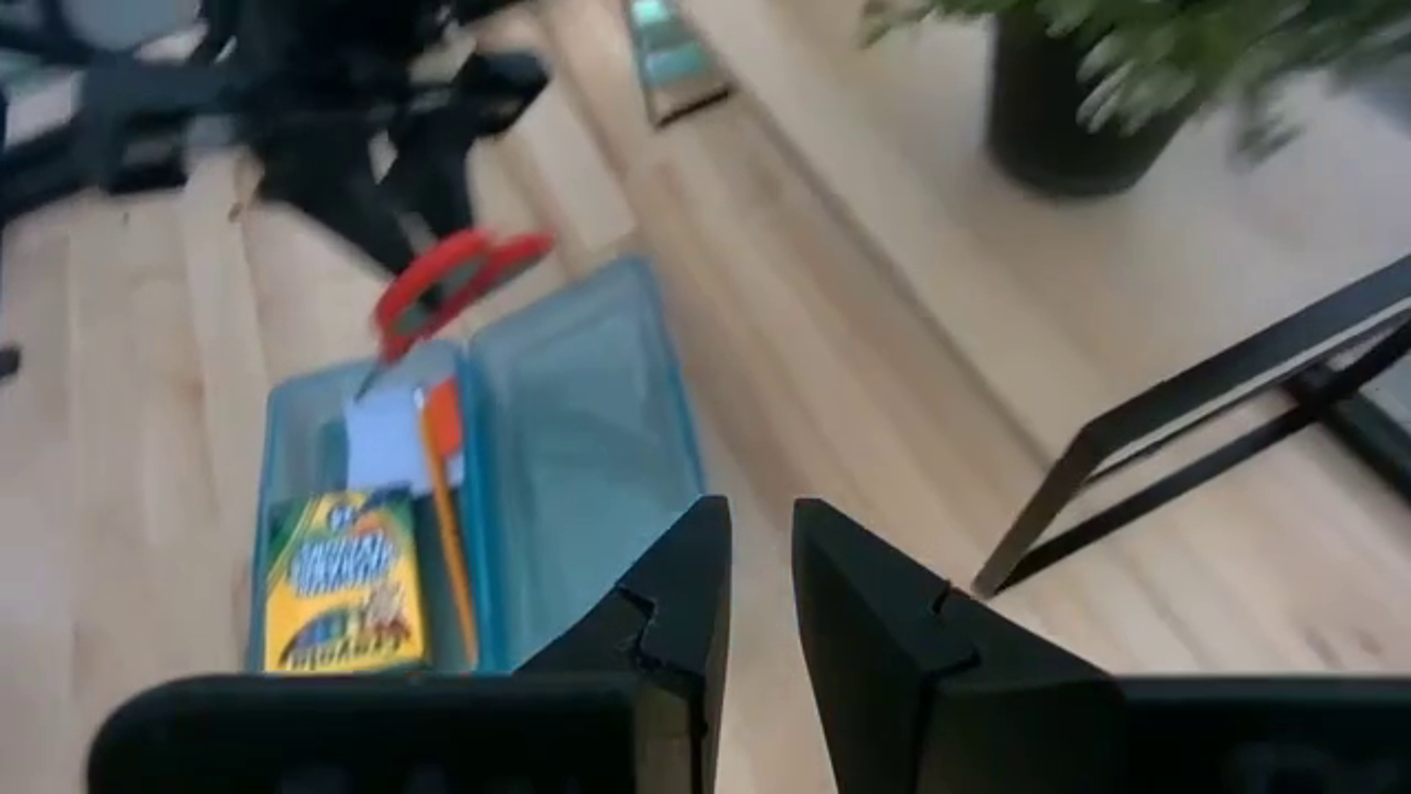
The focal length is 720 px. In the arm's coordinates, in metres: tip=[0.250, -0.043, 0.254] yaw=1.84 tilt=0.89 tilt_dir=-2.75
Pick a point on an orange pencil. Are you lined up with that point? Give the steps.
Orange pencil: at (448, 530)
Going straight down, the gripper lands at: (814, 725)
Offset right in the image ≈ -0.194 m
Offset up in the image ≈ 0.101 m
Image right, in the arm's axes = (cos(yaw), sin(yaw)) = (cos(1.84), sin(1.84)) = (-0.266, 0.964)
Image up, in the arm's axes = (-sin(yaw), cos(yaw)) = (-0.964, -0.266)
Move = offset right × image right + offset up × image up = -0.194 × (-0.266, 0.964) + 0.101 × (-0.964, -0.266) = (-0.046, -0.214) m
New position = tip + move = (0.250, -0.043) + (-0.046, -0.214) = (0.204, -0.257) m
Distance to move = √((-0.046)² + (-0.214)²) = 0.219 m
Lined up (within 0.02 m)? 0.219 ≥ 0.02, so no
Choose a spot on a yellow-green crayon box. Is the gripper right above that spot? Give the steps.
Yellow-green crayon box: at (342, 578)
Going straight down, the gripper lands at: (814, 725)
Offset right in the image ≈ -0.233 m
Offset up in the image ≈ 0.068 m
Image right, in the arm's axes = (cos(yaw), sin(yaw)) = (cos(1.84), sin(1.84)) = (-0.266, 0.964)
Image up, in the arm's axes = (-sin(yaw), cos(yaw)) = (-0.964, -0.266)
Move = offset right × image right + offset up × image up = -0.233 × (-0.266, 0.964) + 0.068 × (-0.964, -0.266) = (-0.004, -0.243) m
New position = tip + move = (0.250, -0.043) + (-0.004, -0.243) = (0.246, -0.286) m
Distance to move = √((-0.004)² + (-0.243)²) = 0.243 m
Lined up (within 0.02 m)? 0.243 ≥ 0.02, so no
